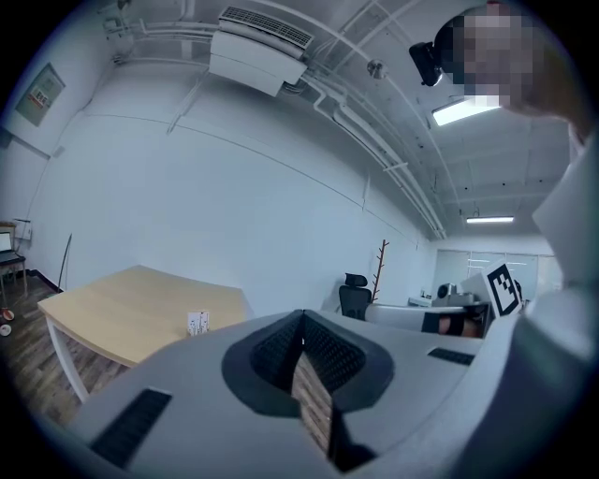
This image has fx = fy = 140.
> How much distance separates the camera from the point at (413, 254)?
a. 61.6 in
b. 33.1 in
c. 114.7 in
c. 114.7 in
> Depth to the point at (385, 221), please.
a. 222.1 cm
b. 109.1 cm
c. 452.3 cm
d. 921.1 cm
a. 222.1 cm
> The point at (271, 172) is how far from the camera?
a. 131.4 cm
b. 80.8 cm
a. 131.4 cm
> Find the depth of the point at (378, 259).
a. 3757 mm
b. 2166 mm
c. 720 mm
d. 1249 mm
b. 2166 mm
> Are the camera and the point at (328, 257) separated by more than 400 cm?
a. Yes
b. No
b. No
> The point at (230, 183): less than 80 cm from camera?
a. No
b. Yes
a. No
